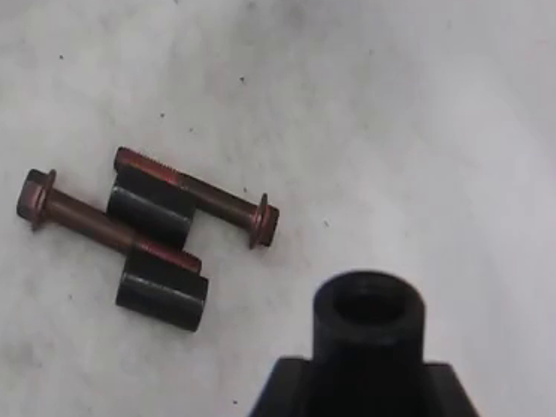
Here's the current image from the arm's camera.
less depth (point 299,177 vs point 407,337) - Point 407,337.
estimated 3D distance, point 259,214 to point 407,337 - 0.171 metres.
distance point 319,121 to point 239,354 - 0.104 metres.
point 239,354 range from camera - 0.260 metres.
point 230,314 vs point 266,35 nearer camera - Point 230,314.
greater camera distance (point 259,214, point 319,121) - Point 319,121.
